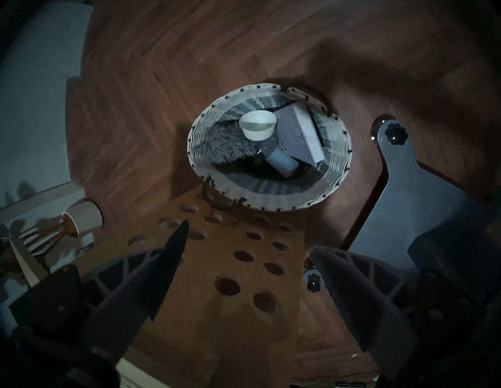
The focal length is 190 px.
<question>Would the gripper need to open wider for the grey fluffy duster than for the basket @ column 298, row 193?</question>
<answer>no</answer>
<question>If a claw at its widest opening fit the grey fluffy duster with no room to spare, could it pick up the basket @ column 298, row 193?</question>
<answer>no</answer>
